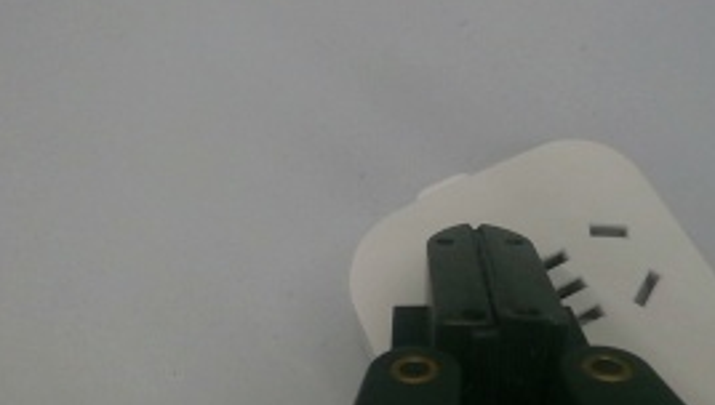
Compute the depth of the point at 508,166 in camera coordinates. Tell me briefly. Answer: Roughly 120 mm from the viewpoint.
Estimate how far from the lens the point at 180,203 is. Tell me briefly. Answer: Somewhere near 160 mm.
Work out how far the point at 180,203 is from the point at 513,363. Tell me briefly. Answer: Straight line: 113 mm.
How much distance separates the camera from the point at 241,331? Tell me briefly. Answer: 143 mm from the camera.
